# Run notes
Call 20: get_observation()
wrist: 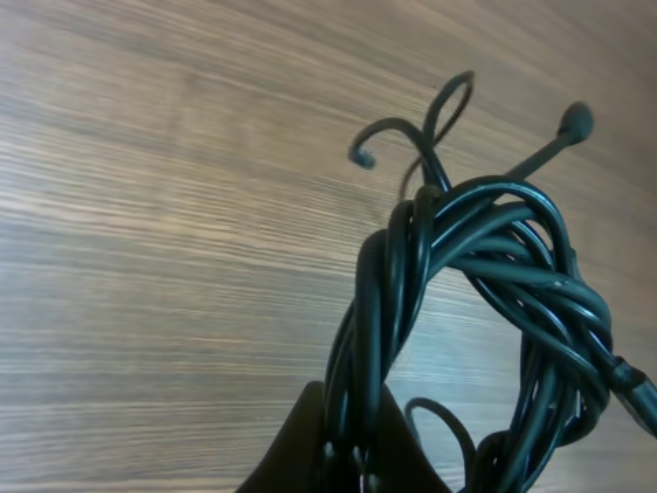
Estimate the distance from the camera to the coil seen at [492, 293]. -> Roughly 108 millimeters from the viewpoint.
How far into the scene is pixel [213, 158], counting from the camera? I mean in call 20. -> Maybe 260 millimeters.
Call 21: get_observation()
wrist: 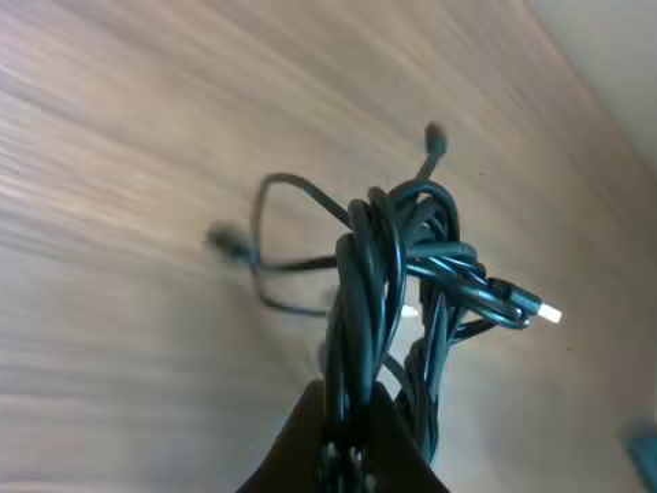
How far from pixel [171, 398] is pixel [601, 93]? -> roughly 652 millimeters
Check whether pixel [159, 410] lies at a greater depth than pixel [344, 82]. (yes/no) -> no
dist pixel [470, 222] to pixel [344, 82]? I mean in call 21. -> approx 183 millimeters
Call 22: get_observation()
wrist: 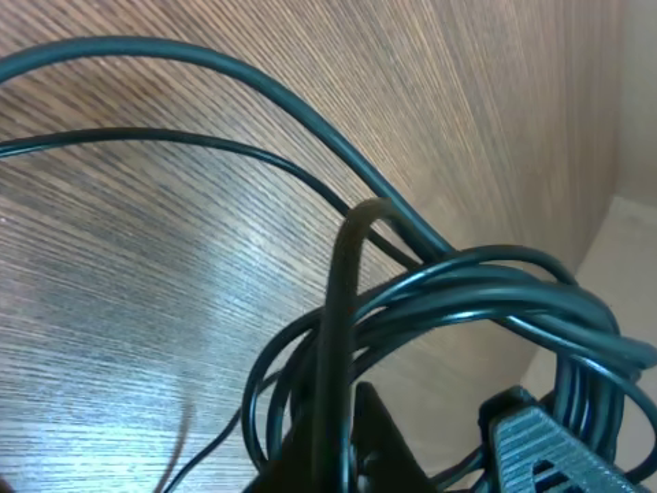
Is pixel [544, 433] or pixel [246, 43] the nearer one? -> Going with pixel [544, 433].
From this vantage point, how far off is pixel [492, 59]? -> Roughly 279 millimeters from the viewpoint.
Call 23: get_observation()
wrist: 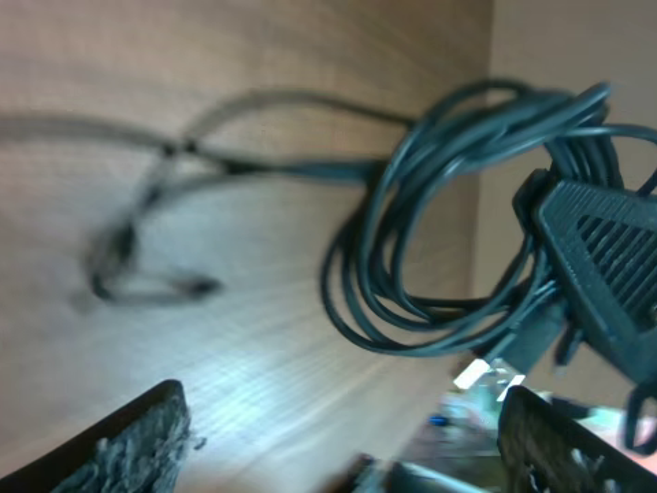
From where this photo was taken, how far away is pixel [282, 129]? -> Estimated at 354 millimeters.
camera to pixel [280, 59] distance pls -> Pixel [280, 59] sits about 342 millimeters away.
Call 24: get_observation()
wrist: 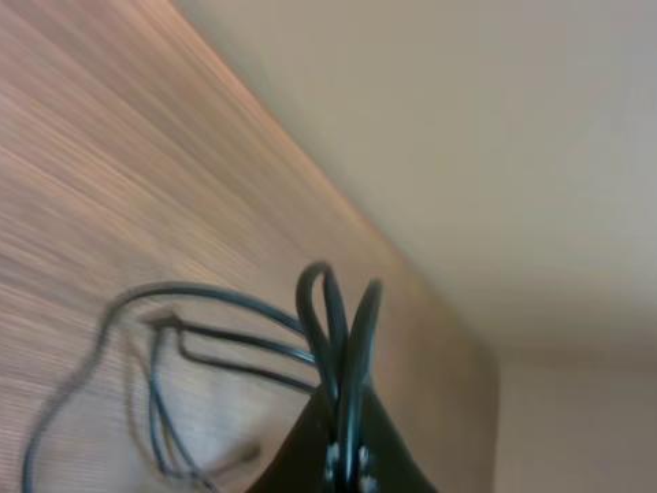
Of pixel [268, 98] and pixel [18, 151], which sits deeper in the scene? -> pixel [268, 98]
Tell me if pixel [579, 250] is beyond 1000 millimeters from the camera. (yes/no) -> no
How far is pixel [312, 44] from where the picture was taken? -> About 358 millimeters.
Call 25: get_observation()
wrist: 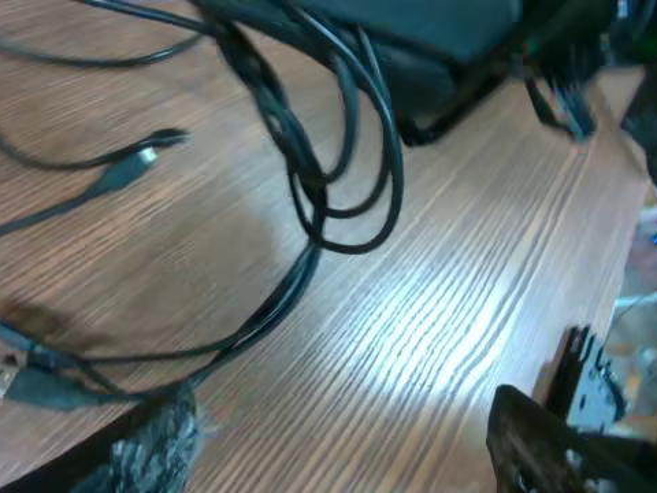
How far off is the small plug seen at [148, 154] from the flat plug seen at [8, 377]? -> roughly 128 millimeters
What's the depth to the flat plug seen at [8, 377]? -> It's about 199 millimeters away.
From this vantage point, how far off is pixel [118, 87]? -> The depth is 252 millimeters.
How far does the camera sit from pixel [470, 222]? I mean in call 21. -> Estimated at 420 millimeters.
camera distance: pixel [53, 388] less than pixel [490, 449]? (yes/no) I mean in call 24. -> yes
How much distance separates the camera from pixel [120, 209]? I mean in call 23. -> It's roughly 254 millimeters from the lens.
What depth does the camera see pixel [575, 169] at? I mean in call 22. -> It's about 506 millimeters away.
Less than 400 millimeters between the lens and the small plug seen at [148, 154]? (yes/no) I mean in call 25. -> yes
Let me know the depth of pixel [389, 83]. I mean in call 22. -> 216 millimeters or so.
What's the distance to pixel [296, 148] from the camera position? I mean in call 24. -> Looks like 444 millimeters.
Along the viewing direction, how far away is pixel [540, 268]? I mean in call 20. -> The camera is 103 millimeters from pixel [540, 268].
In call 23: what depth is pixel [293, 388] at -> Close to 409 millimeters.
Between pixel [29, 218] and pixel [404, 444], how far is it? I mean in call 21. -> It comes to 218 millimeters.
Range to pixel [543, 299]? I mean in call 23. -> About 155 millimeters from the camera.
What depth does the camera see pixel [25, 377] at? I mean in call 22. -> 143 millimeters, roughly.
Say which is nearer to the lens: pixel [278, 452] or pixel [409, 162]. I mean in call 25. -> Pixel [278, 452] is closest.
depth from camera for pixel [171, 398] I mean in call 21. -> Around 255 millimeters.
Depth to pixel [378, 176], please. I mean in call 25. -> Estimated at 349 millimeters.
